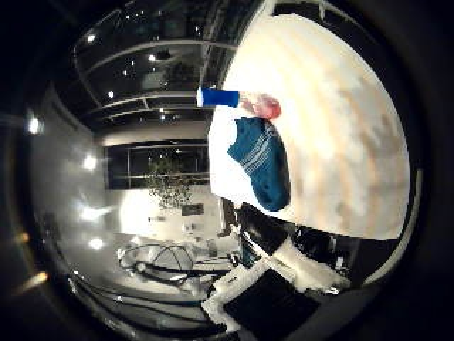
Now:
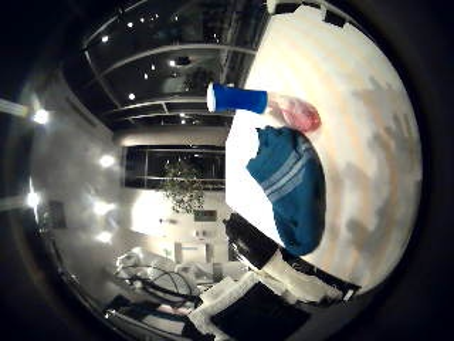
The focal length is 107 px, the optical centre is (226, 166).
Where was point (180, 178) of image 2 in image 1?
[164, 174]
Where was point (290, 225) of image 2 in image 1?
[263, 189]
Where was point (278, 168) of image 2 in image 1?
[252, 148]
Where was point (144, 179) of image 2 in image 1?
[128, 179]
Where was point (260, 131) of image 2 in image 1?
[238, 121]
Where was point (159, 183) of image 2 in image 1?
[144, 182]
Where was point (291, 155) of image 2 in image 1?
[260, 137]
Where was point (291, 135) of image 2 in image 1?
[260, 122]
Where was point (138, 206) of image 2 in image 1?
[125, 207]
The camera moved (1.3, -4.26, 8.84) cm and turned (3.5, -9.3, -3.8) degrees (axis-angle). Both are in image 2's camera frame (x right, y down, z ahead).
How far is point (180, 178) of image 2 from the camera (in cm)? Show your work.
In image 1: (164, 174)
Lens distortion: too large to triangulate
Estimated depth ~ 251.2 cm
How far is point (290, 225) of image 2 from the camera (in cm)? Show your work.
In image 1: (263, 189)
Lens distortion: too large to triangulate
Estimated depth ~ 23.3 cm
